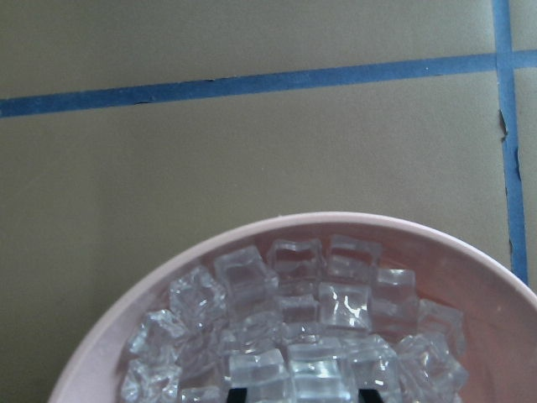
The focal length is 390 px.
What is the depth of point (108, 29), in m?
0.21
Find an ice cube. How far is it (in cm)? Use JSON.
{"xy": [148, 384], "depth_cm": 17.3}
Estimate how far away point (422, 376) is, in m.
0.18
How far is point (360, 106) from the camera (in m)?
0.23
